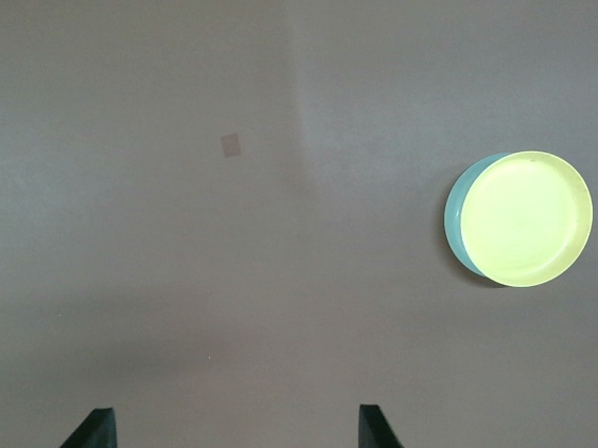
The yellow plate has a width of 0.177 m.
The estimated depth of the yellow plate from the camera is 0.572 m.
